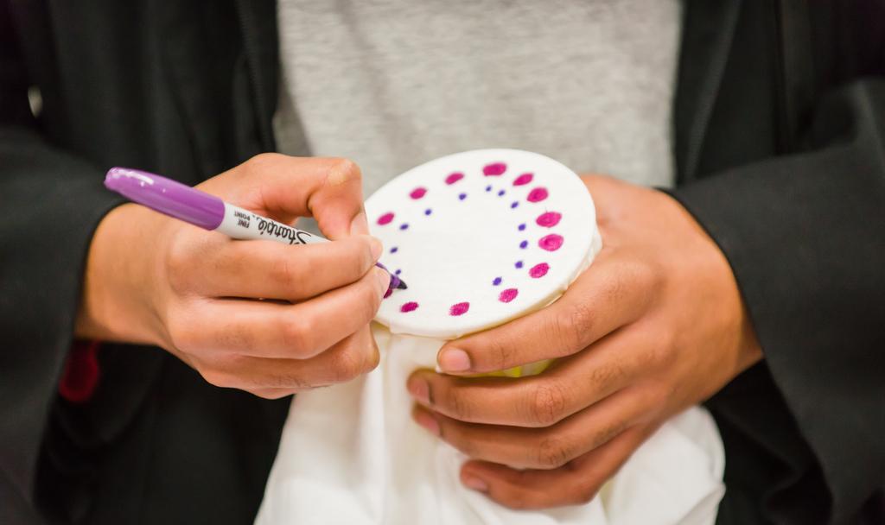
The surface at x=20, y=4 and the purple marker near x=208, y=211 sit about 299 mm from each other.
As the crow flies, the surface at x=557, y=263 to the surface at x=531, y=259 is 15 mm.
Looking through the camera, the surface at x=531, y=259 is about 518 mm away.
When the purple marker near x=208, y=211 and the surface at x=557, y=263 are compared by camera distance, the farther is the surface at x=557, y=263.
From where the picture was taken, the surface at x=80, y=237 is about 571 mm away.
The surface at x=20, y=4 lies at roughly 625 mm from the camera.
